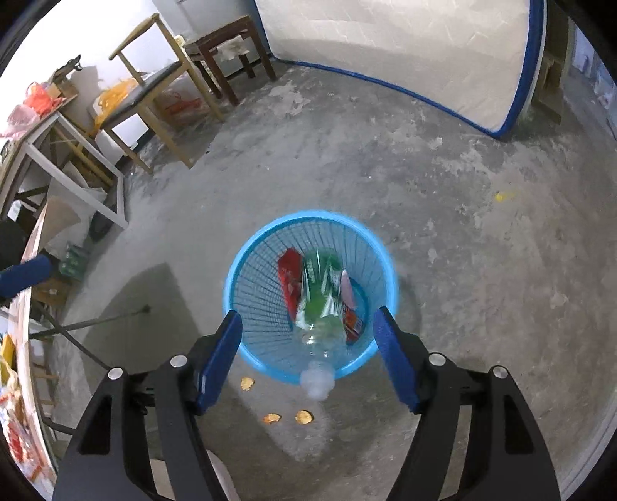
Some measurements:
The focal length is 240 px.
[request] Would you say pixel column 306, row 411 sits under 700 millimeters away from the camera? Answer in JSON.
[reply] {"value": true}
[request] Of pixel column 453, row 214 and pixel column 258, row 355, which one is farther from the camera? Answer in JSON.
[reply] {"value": "pixel column 453, row 214"}
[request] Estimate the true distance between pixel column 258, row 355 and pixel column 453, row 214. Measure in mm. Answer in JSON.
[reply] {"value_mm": 537}
